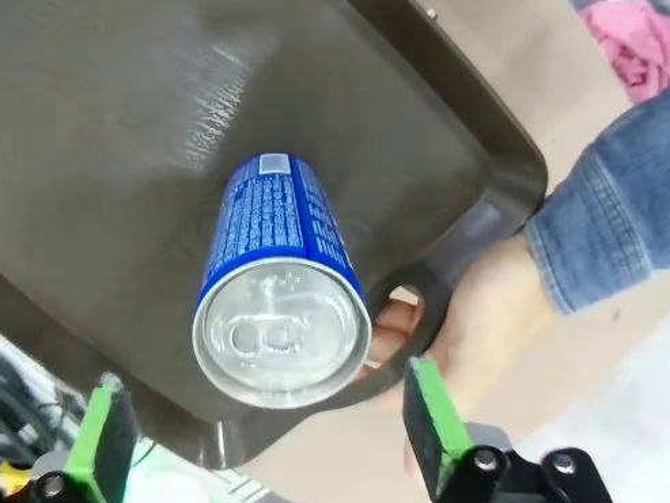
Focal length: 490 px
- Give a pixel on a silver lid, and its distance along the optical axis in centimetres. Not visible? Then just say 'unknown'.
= x=279, y=335, 14.5cm
